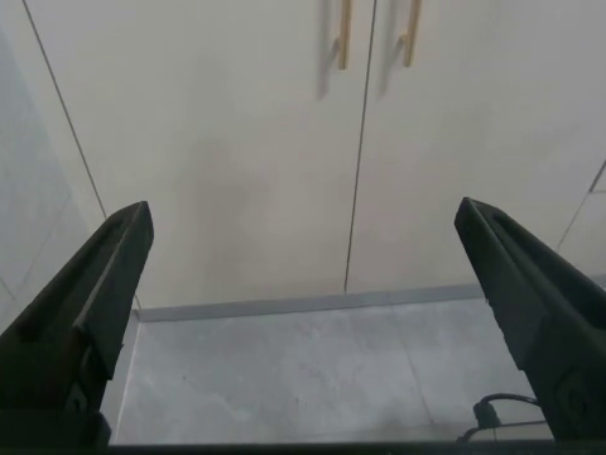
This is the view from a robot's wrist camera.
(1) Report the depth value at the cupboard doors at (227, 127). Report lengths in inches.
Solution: That's 22.1 in.
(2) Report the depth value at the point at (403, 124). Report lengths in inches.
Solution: That's 23.9 in.
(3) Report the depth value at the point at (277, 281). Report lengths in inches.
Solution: That's 30.6 in.
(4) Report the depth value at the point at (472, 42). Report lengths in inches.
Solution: That's 21.5 in.
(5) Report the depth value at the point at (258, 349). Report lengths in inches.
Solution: That's 33.5 in.
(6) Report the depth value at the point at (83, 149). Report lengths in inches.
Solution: That's 21.5 in.
